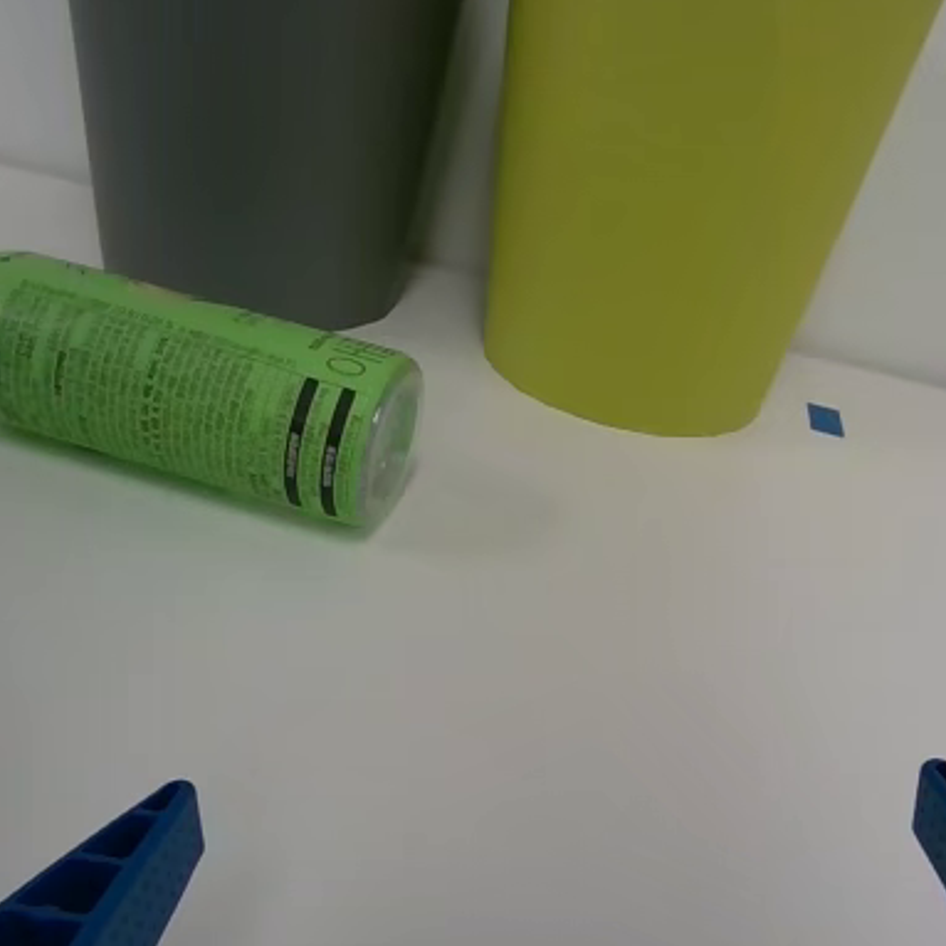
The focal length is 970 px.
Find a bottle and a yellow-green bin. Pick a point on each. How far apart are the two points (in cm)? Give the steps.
Bottle: pixel (327, 426), depth: about 31.5 cm
Yellow-green bin: pixel (685, 112), depth: about 38.4 cm
Offset across the image: about 18.2 cm
Depth offset = 38.4 - 31.5 = 6.9 cm
Straight-line distance = sqrt(offset across the image^2 + depth offset^2) = sqrt(18.2^2 + 6.9^2) = 19.5 cm
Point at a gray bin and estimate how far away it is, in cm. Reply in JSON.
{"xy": [265, 25], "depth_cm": 38.9}
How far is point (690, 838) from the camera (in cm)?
26.1
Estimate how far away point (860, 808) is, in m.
0.283
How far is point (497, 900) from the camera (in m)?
0.232
